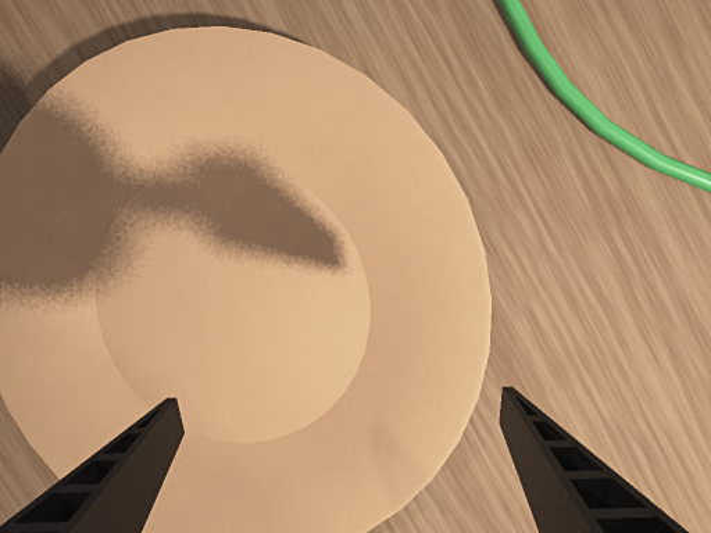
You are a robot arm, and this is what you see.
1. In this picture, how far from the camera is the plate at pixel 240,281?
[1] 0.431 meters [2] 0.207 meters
[2]
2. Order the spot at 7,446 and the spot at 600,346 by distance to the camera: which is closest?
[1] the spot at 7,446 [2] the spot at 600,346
[2]
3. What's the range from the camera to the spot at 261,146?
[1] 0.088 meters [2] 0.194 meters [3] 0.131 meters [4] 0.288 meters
[2]
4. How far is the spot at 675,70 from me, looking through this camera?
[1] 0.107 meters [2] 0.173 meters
[2]
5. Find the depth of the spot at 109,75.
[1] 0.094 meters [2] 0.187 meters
[2]
